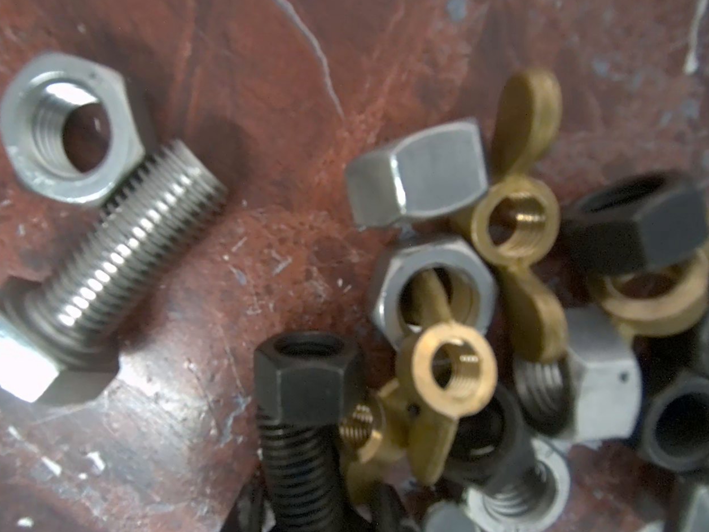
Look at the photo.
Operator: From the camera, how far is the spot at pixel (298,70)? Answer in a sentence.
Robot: Along the camera's viewing axis, the spot at pixel (298,70) is 80 mm out.
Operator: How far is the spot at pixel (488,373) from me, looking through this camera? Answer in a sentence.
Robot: The picture puts the spot at pixel (488,373) at a depth of 68 mm.
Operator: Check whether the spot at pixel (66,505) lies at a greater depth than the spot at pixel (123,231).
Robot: Yep
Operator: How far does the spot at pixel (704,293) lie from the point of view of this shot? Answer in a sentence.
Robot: The distance between the camera and the spot at pixel (704,293) comes out to 80 mm.
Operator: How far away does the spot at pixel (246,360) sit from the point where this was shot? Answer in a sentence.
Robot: The spot at pixel (246,360) appears at a camera distance of 87 mm.
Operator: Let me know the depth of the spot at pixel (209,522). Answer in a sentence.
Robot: The spot at pixel (209,522) lies at roughly 92 mm from the camera.
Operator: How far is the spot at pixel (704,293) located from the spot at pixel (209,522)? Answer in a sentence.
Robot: distance from the spot at pixel (704,293) to the spot at pixel (209,522) is roughly 119 mm
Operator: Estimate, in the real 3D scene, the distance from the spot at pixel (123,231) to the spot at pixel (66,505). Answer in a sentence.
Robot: The straight-line distance between the spot at pixel (123,231) and the spot at pixel (66,505) is 72 mm.
